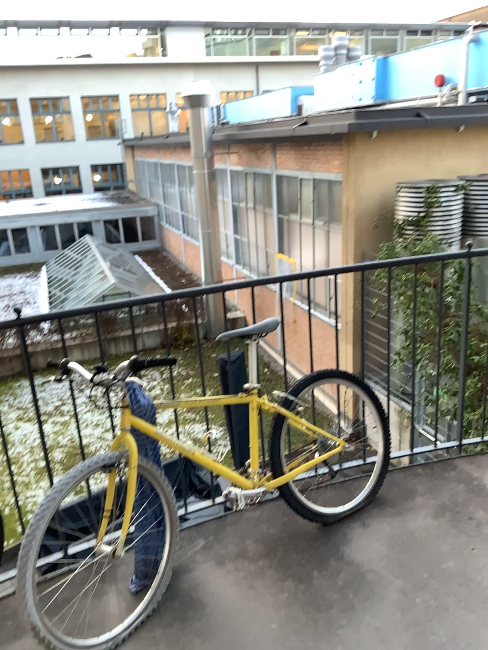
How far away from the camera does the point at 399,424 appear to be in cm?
266

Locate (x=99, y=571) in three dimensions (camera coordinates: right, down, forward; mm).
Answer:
(-478, 844, 1800)

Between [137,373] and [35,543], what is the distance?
62 centimetres

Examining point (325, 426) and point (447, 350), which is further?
point (447, 350)

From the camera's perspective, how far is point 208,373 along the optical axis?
6.90ft

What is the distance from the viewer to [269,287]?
2.24m

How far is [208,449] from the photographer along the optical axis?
209cm

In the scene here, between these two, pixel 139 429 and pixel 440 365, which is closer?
pixel 139 429

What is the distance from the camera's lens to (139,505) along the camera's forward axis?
1.83 meters

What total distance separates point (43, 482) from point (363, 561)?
1223 mm

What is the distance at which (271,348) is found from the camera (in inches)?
90.7

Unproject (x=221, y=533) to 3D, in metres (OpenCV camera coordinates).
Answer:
(-0.09, 0.90, 2.25)

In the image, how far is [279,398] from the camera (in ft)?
7.53

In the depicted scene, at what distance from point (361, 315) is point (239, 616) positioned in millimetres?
1289

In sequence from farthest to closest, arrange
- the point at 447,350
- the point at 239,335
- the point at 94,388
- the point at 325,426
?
the point at 447,350 → the point at 325,426 → the point at 239,335 → the point at 94,388

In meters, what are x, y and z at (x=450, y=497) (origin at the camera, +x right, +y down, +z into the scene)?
(0.91, 0.79, 2.39)

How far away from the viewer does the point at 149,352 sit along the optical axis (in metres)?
2.06

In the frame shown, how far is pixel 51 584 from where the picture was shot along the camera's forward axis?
68.6 inches

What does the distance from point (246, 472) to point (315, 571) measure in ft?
1.44

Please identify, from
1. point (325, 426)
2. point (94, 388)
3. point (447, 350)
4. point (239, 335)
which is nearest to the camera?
point (94, 388)

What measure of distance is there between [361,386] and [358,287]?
45 centimetres

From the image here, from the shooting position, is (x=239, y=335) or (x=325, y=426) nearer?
(x=239, y=335)

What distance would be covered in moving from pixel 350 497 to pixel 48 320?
1508mm
